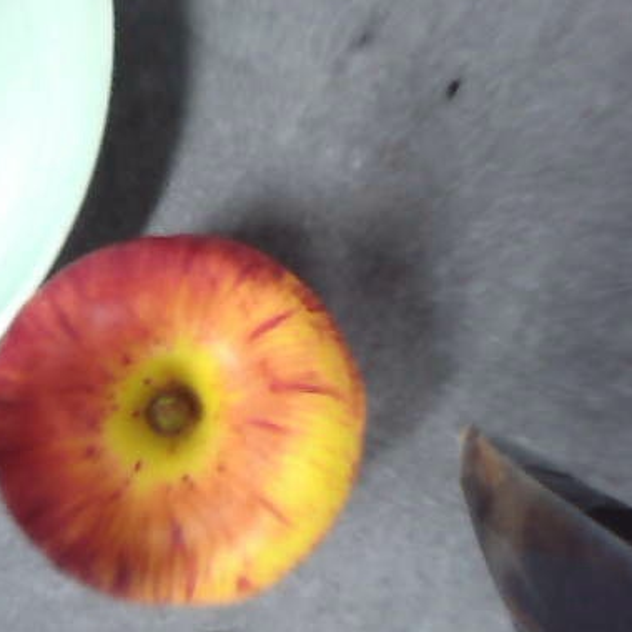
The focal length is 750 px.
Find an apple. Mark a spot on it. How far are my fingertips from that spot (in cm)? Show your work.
Where the fingertips would meet: at (205, 446), depth ~ 13.4 cm
Apple: at (180, 399), depth ~ 12.7 cm
Forward = object depth - fingertip depth = 12.7 - 13.4 = -0.7 cm
Right of the fingertips ~ -0.4 cm
Down from the fingertips ~ -0.9 cm
Total distance = sqrt(forward**2 + right**2 + down**2) = sqrt((-0.7)**2 + (-0.4)**2 + (-0.9)**2) = 1.2 cm
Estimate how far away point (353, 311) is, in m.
0.181
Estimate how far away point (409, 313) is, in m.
0.179
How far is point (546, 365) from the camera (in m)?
0.173
